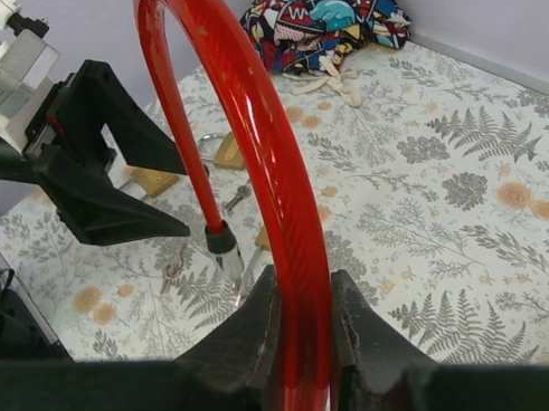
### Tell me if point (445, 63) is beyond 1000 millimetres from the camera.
No.

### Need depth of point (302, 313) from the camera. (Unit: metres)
0.112 metres.

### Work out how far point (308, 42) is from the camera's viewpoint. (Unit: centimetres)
82.3 centimetres.

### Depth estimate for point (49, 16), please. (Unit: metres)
0.760 metres.

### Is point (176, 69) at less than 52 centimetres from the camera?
No.

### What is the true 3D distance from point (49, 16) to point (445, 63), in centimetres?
61.4 centimetres.

